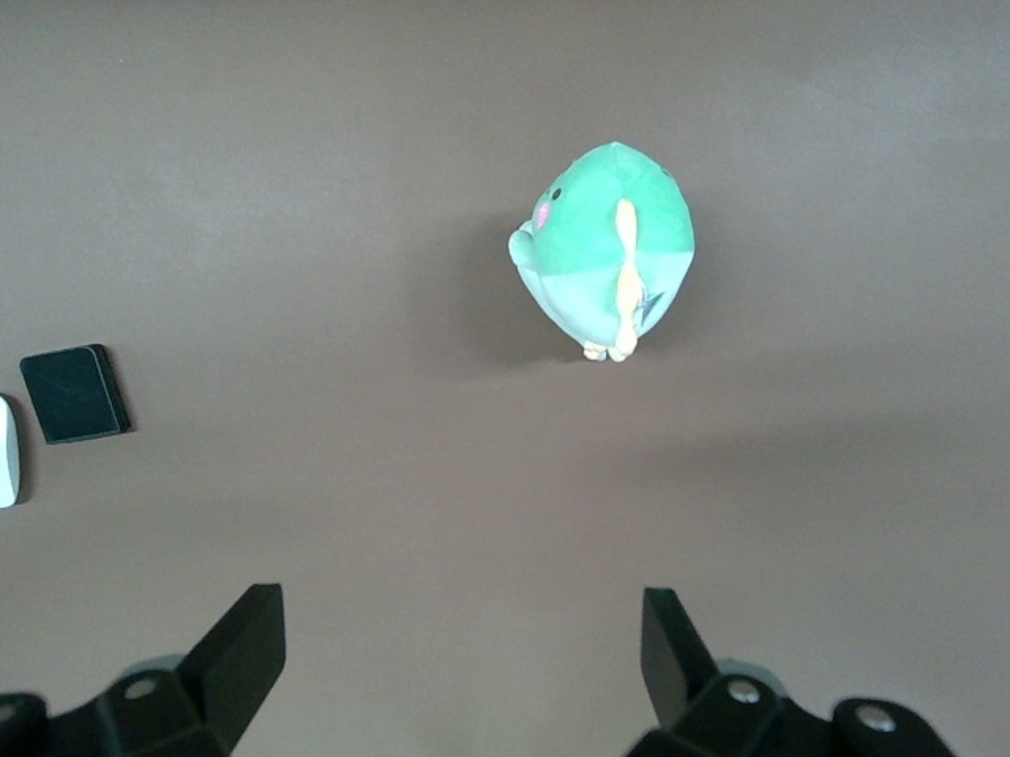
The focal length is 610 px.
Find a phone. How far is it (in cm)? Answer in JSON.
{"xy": [73, 393], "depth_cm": 55.2}
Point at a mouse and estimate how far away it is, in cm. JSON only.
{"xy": [8, 451], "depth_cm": 56.5}
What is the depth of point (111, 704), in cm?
10.1
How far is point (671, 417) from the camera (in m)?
0.57
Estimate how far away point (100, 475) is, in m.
0.58
